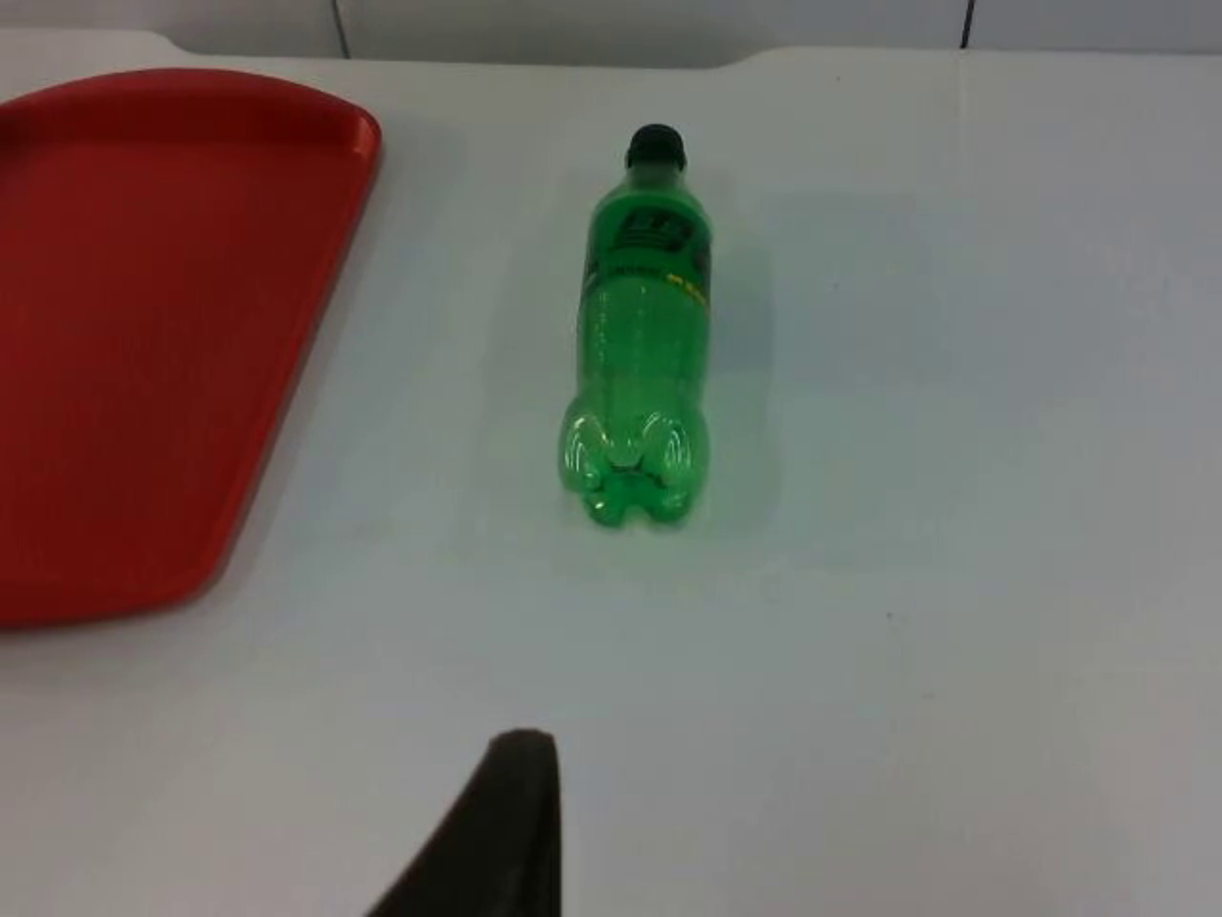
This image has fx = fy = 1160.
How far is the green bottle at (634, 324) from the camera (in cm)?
49.8
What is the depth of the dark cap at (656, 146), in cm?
58.0
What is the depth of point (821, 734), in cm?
42.2
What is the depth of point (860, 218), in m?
0.61
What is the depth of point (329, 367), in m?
0.56
